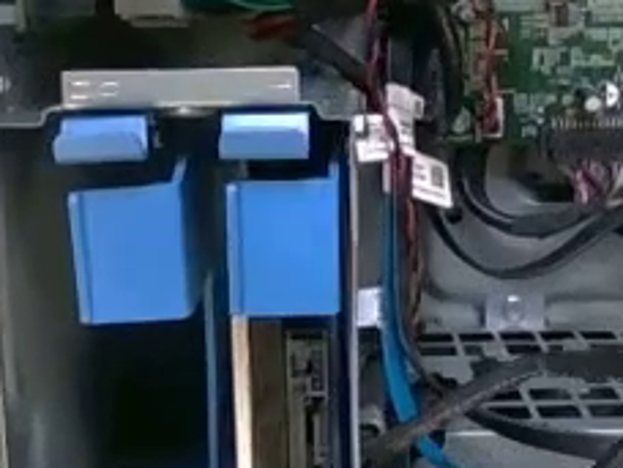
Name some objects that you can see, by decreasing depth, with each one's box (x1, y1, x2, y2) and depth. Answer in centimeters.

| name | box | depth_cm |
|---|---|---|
| black cable | [454, 151, 596, 238] | 33.9 |
| black cable | [284, 25, 372, 96] | 27.3 |

